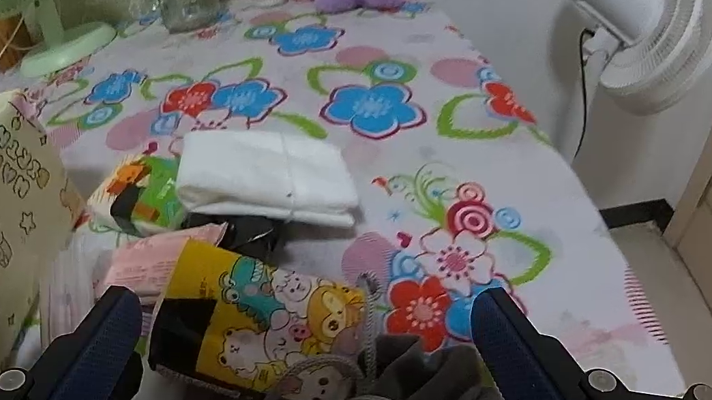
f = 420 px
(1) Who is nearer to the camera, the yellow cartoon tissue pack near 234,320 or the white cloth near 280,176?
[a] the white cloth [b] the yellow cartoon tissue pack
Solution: [b] the yellow cartoon tissue pack
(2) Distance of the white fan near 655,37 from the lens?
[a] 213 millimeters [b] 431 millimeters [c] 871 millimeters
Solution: [b] 431 millimeters
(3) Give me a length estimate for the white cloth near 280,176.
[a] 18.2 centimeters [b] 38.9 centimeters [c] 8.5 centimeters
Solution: [c] 8.5 centimeters
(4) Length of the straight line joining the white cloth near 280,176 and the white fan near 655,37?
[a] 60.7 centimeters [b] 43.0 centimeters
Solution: [a] 60.7 centimeters
